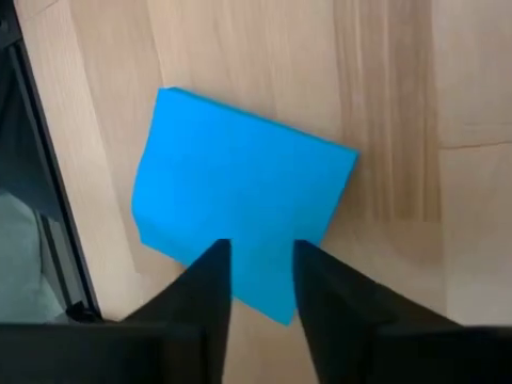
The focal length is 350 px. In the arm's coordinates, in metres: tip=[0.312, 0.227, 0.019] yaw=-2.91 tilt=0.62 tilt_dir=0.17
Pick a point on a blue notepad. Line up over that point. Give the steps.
Blue notepad: at (241, 196)
Where the gripper would land: (277, 237)
Error right in the picture ≈ -0.014 m
Error up in the picture ≈ 0.013 m
Picture right, in the arm's axes = (cos(yaw), sin(yaw)) = (cos(-2.91), sin(-2.91)) = (-0.973, -0.230)
Picture up, in the arm's axes = (-sin(yaw), cos(yaw)) = (0.230, -0.973)
Move = error right * picture right + error up * picture up = -0.014 * (-0.973, -0.230) + 0.013 * (0.230, -0.973) = (0.017, -0.009) m
New position = tip + move = (0.312, 0.227) + (0.017, -0.009) = (0.329, 0.218) m
Length of the move = sqrt(0.017^2 + (-0.009)^2) = 0.019 m
Lined up before the move (within 0.02 m)? 0.019 < 0.02, so yes
